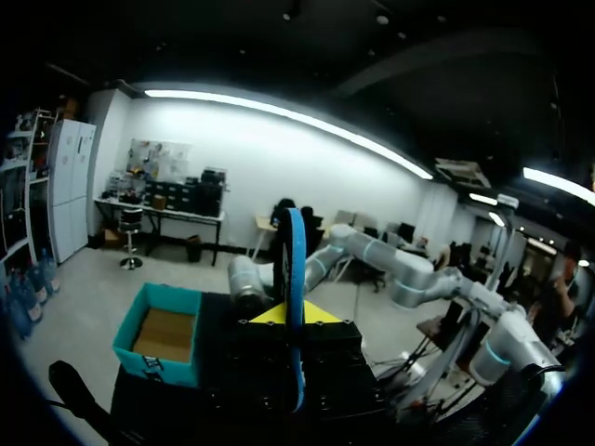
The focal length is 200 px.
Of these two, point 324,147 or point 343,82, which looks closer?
point 343,82

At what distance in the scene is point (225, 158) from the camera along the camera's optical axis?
114.32 inches

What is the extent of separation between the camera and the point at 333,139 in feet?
11.071

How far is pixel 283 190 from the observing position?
10.979 ft

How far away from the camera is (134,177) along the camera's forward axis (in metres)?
2.379

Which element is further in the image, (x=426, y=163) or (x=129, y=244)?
(x=426, y=163)

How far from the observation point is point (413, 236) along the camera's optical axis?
15.203 feet

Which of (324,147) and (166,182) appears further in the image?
(324,147)

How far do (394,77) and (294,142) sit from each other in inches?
79.13

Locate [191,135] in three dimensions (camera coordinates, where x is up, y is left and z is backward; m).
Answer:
(1.520, 1.753, -2.606)

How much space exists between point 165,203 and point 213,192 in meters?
0.757

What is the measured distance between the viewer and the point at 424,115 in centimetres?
250.1

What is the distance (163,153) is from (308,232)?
267.2 cm

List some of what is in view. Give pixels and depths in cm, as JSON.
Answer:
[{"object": "insole", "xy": [294, 279], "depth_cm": 9.6}, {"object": "teal box", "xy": [159, 346], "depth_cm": 51.8}]

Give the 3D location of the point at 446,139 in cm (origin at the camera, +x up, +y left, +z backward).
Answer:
(181.3, -304.6, -287.1)

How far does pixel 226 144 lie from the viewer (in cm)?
284.6

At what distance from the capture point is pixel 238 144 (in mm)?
2908

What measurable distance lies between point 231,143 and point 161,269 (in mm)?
2215
